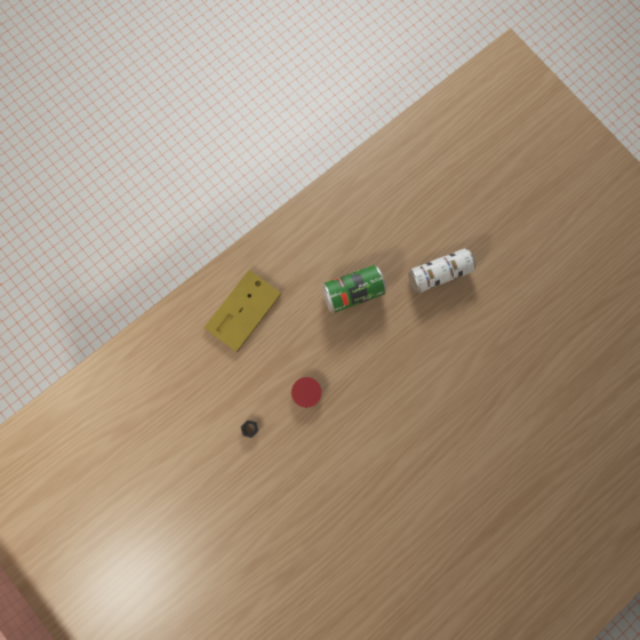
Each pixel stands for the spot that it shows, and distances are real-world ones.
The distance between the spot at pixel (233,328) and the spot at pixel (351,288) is 257 millimetres.
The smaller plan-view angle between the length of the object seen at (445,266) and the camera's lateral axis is 22°.
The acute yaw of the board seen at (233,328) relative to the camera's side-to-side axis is 54°.
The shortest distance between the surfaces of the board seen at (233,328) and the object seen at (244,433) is 140 millimetres.
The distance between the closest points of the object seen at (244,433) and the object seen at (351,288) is 271 millimetres.
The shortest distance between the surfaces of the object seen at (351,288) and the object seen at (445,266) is 63 millimetres.
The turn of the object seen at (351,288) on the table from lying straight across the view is 21°.
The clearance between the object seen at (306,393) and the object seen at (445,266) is 281 millimetres.
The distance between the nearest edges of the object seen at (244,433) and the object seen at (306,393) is 87 millimetres.
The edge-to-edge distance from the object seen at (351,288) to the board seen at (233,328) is 85 millimetres.
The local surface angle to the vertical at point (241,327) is 90°.
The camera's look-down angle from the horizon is 81°.
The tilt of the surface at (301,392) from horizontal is 0°.
